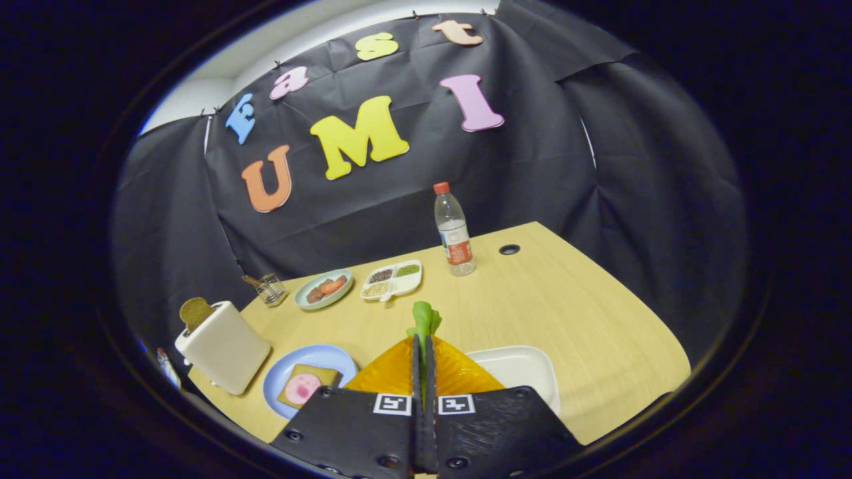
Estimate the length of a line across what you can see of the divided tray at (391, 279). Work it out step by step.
True size ~ 17.5 cm
Opposite edges: (360, 293), (423, 269)
Size in the image = sqrt((423 - 360)**2 + (293 - 269)**2) = 67 px
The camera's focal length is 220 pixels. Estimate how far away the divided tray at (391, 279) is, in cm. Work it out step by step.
Depth = focal length * true size / size in the image = 220 * 17.5 / 67 = 57.5 cm
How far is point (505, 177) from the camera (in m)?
0.763
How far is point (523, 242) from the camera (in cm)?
56.0
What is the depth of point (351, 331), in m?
0.384
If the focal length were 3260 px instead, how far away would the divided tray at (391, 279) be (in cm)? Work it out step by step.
Depth = focal length * true size / size in the image = 3260 * 17.5 / 67 = 851.5 cm
